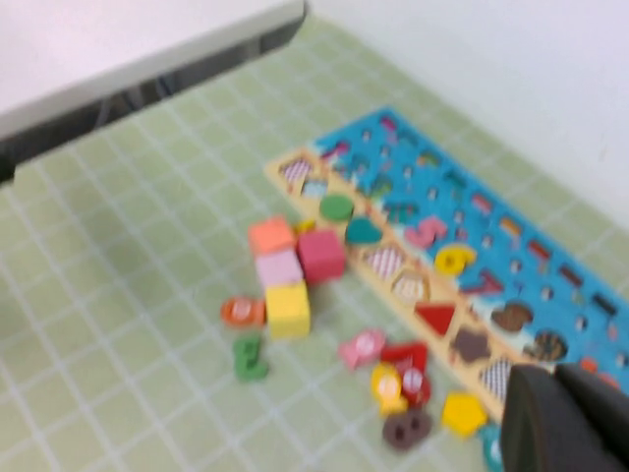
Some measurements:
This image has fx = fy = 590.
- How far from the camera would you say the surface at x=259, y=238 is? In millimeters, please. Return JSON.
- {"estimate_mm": 534}
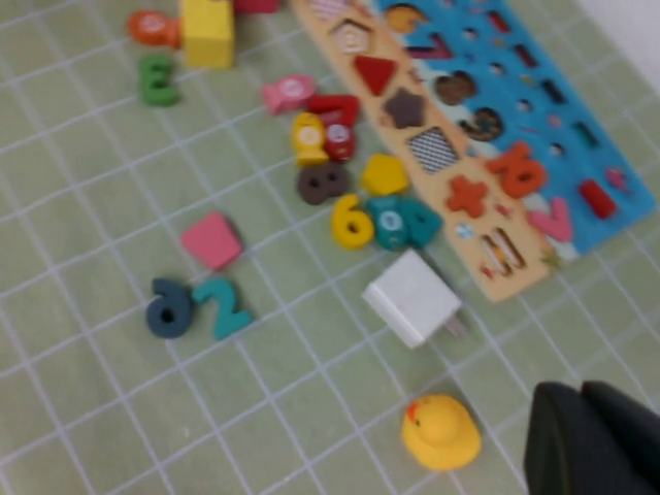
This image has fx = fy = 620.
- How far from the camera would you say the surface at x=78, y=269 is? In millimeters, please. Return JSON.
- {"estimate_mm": 408}
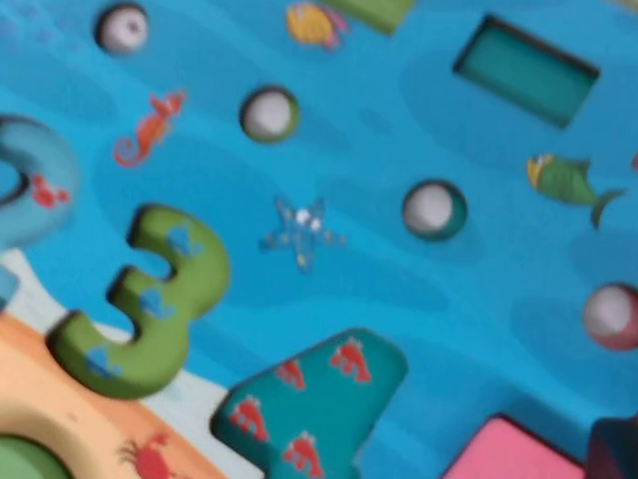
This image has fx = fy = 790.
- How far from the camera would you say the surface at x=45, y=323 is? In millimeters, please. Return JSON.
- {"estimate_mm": 153}
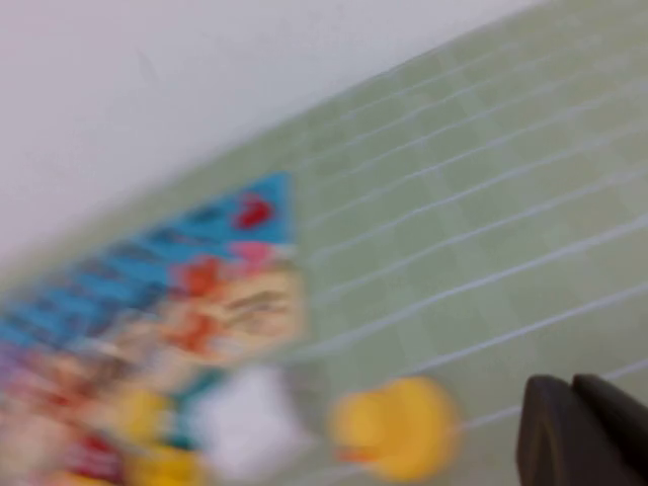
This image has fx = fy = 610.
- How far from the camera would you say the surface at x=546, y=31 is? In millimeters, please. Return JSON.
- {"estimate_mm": 421}
